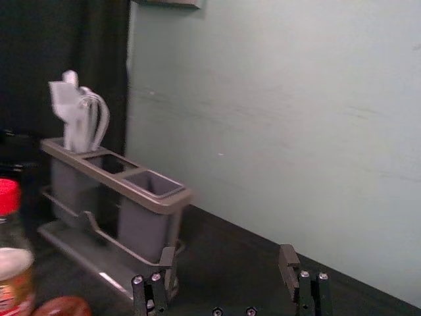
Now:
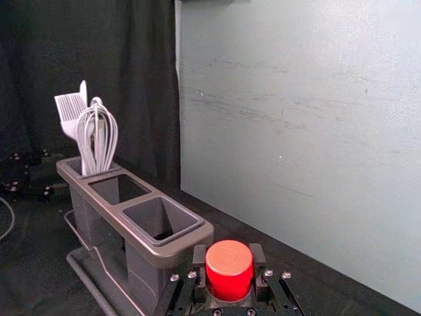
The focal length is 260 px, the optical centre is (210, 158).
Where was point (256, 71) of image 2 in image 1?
[205, 79]
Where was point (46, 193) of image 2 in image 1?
[18, 170]
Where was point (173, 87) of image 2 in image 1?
[123, 83]
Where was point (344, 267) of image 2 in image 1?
hidden
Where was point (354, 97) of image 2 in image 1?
[281, 109]
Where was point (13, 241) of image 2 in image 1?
out of view
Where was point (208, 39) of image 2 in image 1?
[162, 44]
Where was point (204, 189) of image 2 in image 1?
hidden
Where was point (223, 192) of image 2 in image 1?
hidden
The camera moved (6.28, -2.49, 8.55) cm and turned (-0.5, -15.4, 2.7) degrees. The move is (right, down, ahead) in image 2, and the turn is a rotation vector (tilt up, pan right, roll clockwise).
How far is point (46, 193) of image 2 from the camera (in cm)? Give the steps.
Match in image 1: (18, 170)
Lens distortion: small
Corrected for the turn = (18, 170) rotated by (0.5, 15.4, -2.7) degrees = (111, 172)
Shift in x = 111 − 46 = 65 px
Pixels from centre = 111 − 210 = -99 px
Depth = (focal length × move right − pixels from centre × move ahead) / shift = (260 × 6.28 − (-99) × 8.55) / 65 = (1632.8 − (-846.45)) / 65 = 2479.25 / 65 = 38.1 cm
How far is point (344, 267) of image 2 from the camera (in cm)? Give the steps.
Match in image 1: hidden, so can't triangulate
Depth ≈ 71.2 cm
